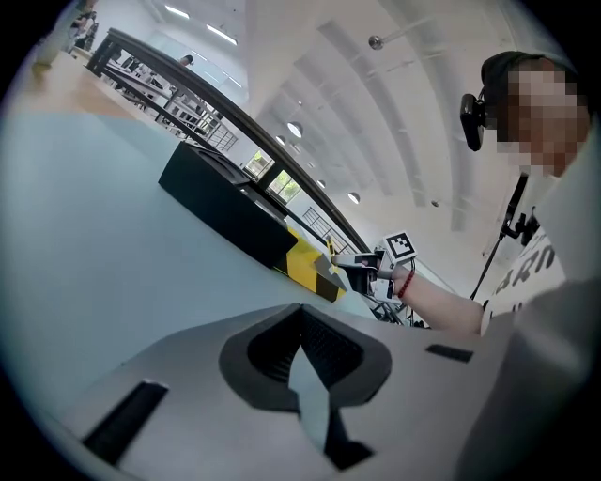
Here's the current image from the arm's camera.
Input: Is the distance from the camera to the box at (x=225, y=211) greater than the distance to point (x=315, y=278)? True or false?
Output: False.
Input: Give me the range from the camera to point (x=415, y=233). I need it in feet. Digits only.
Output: 13.2
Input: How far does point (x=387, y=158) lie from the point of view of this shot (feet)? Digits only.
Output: 11.4
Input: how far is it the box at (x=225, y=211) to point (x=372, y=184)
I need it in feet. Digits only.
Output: 19.7
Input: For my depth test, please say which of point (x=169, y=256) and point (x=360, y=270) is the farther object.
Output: point (x=360, y=270)
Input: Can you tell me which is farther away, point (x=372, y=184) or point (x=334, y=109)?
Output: point (x=372, y=184)
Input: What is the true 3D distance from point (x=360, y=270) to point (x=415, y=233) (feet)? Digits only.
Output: 17.4
